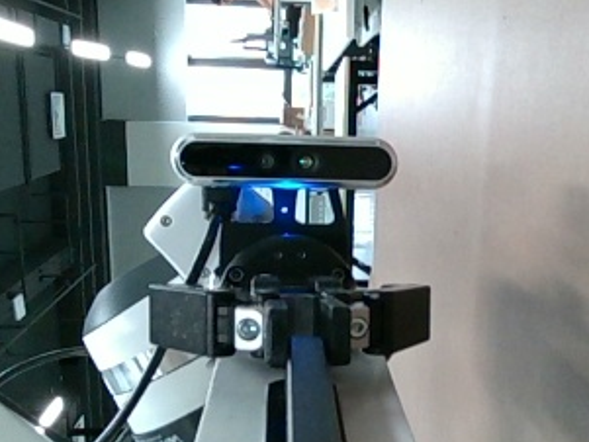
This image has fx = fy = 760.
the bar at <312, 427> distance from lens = 7.6 inches.
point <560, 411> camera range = 17.6 inches.
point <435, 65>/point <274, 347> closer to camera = Point <274, 347>.
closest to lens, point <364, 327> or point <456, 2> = Point <364, 327>.
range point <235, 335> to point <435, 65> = 26.3 inches.
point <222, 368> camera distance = 11.1 inches.
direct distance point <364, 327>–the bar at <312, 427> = 3.7 inches.
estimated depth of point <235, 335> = 11.4 inches.
